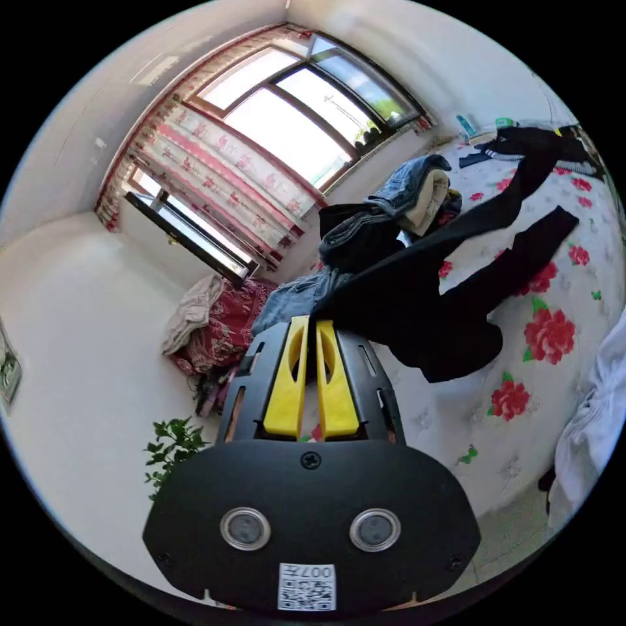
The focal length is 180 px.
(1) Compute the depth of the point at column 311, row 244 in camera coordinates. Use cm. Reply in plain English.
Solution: Along the camera's viewing axis, the point at column 311, row 244 is 187.6 centimetres out.
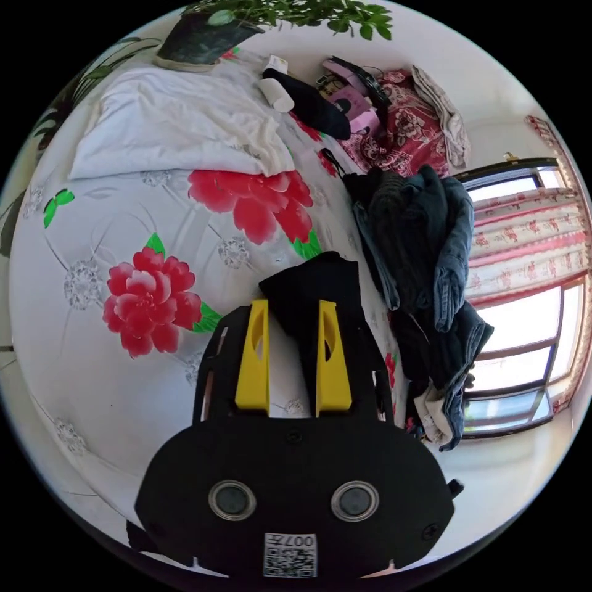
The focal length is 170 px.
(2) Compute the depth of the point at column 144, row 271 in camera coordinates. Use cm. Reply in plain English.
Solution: Along the camera's viewing axis, the point at column 144, row 271 is 11.7 centimetres out.
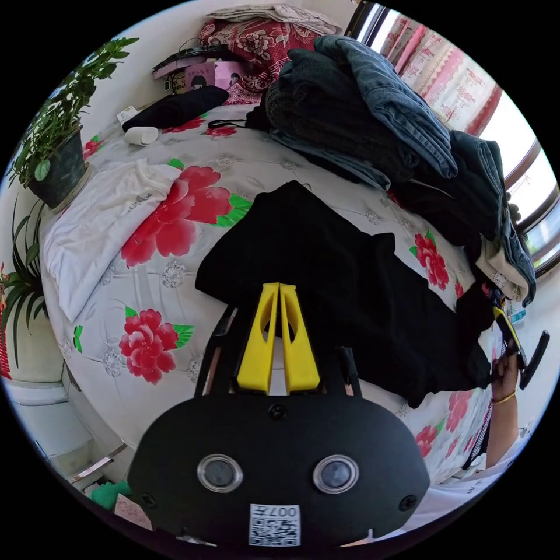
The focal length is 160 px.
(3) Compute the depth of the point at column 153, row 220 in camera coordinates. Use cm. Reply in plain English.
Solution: Along the camera's viewing axis, the point at column 153, row 220 is 21.2 centimetres out.
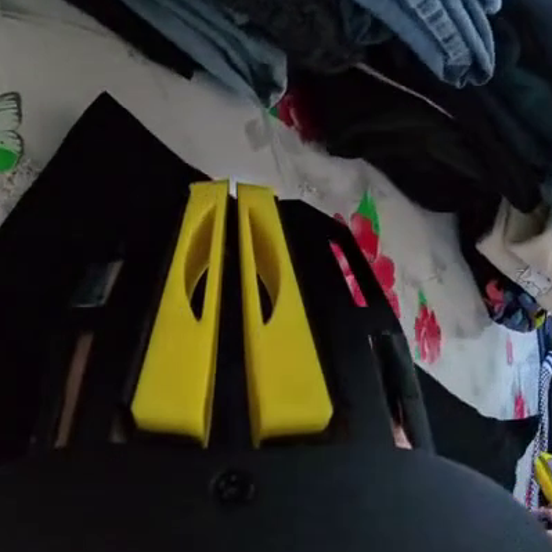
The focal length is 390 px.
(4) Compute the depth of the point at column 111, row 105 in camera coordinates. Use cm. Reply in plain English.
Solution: Along the camera's viewing axis, the point at column 111, row 105 is 23.3 centimetres out.
